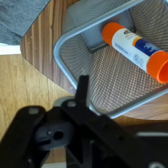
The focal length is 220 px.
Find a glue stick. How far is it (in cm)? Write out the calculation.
Location: (131, 46)
Edge pixels: (132, 62), (147, 41)
Span in the image = √((147 - 132)² + (62 - 41)²) = 26 px
Real span ≈ 2.6 cm
Distance = focal length · real span / span in the image = 220 · 2.6 / 26 = 22.0 cm
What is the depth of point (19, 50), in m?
0.942
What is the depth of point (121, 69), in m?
0.325
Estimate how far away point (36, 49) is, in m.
0.277
